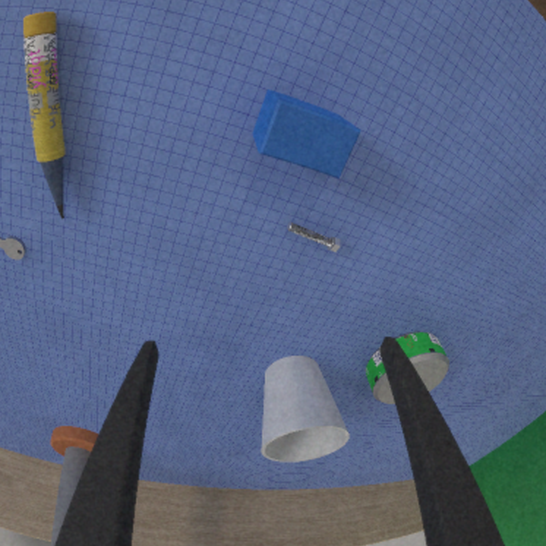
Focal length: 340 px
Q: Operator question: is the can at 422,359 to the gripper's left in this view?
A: nope
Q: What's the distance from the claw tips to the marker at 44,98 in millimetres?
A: 168
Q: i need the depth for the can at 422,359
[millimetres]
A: 280
